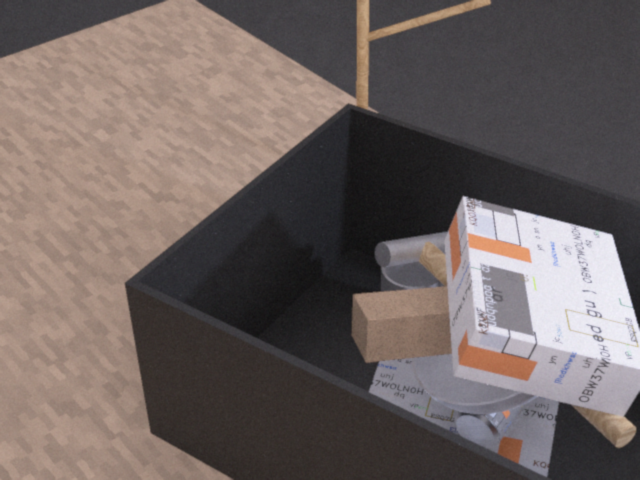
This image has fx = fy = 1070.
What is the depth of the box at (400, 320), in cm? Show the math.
Physical size ≈ 7.0 cm
Edges: (398, 291), (404, 358)
Size in pixels = √((404 − 398)² + (358 − 291)²) = 67 px
Distance from the camera = focal length × physical size / size in pixels = 1070 × 7.0 / 67 = 111.8 cm
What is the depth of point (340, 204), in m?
1.362
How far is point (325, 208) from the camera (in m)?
1.331
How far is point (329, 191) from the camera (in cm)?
132.4
